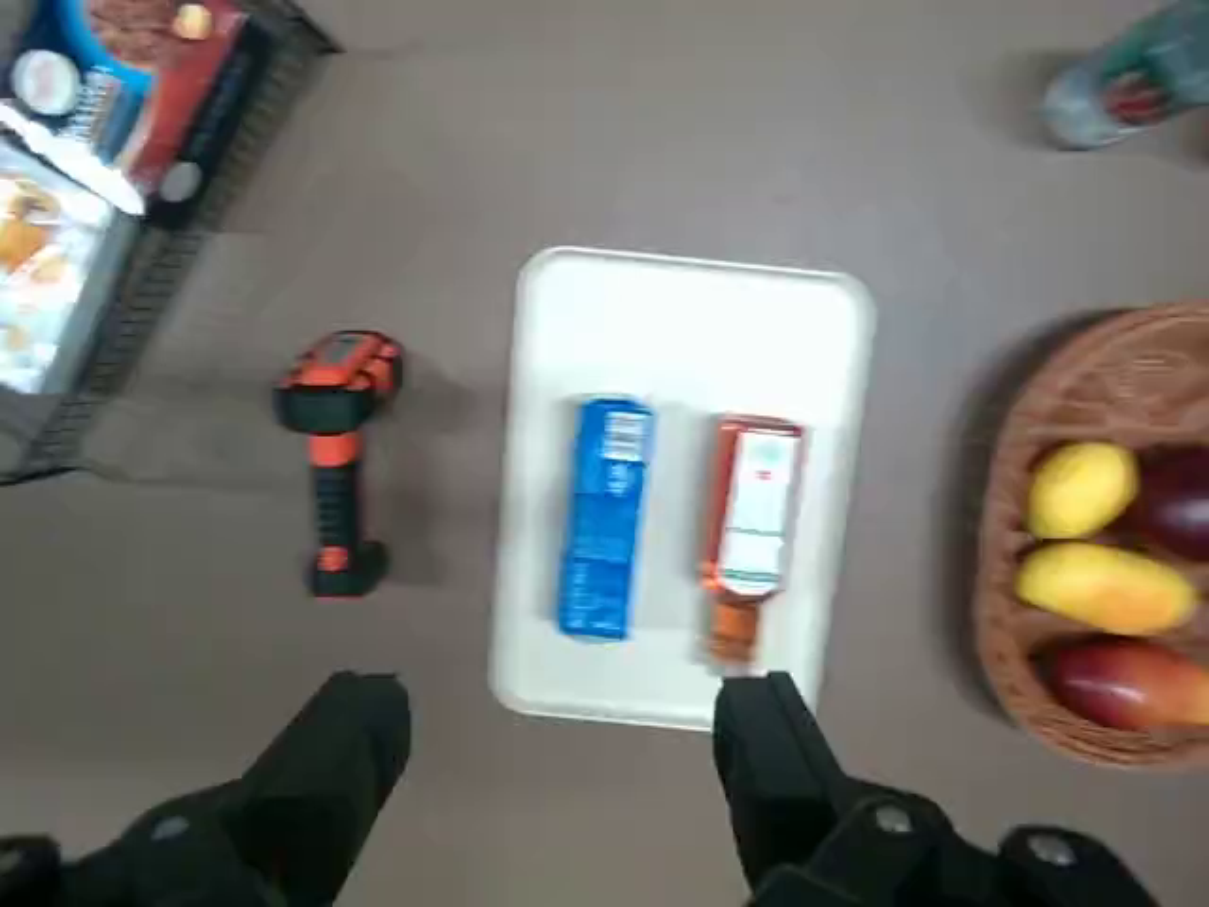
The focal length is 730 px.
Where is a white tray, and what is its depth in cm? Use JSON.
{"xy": [681, 322], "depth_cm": 55.9}
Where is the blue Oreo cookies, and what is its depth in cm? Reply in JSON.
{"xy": [605, 516], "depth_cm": 52.8}
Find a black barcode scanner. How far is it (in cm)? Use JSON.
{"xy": [337, 463], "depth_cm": 50.0}
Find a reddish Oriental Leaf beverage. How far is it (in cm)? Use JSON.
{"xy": [754, 528], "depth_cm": 52.4}
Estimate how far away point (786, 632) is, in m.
0.595
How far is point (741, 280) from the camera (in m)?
0.552
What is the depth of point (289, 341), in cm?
57.3
